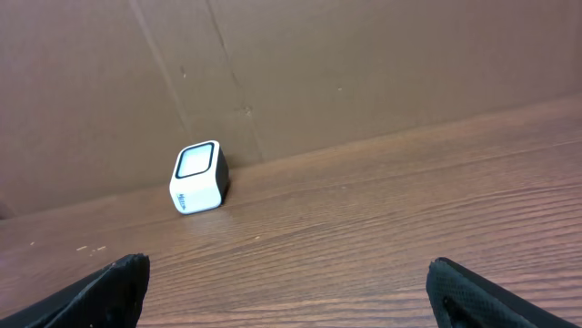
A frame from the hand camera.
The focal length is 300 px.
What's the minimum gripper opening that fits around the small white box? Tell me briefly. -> Around 11.7 cm across.
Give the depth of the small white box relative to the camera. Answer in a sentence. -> I'd estimate 52.6 cm.
